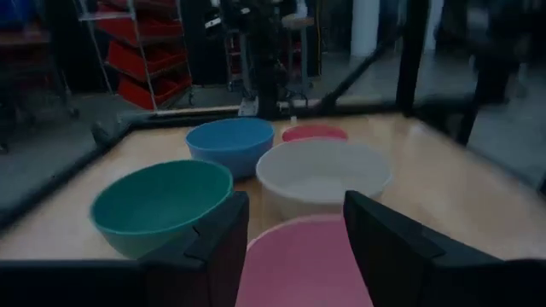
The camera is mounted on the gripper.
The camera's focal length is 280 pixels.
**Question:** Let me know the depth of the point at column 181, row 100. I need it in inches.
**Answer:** Roughly 151.7 inches.

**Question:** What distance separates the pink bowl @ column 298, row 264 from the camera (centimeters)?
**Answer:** 25.1 centimeters from the camera.

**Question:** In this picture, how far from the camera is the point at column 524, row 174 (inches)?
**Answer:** Looks like 16.7 inches.

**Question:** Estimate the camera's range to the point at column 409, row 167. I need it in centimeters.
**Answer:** 47.4 centimeters from the camera.

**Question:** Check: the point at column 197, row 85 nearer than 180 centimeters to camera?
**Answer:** No

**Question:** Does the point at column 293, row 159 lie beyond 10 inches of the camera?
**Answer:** Yes

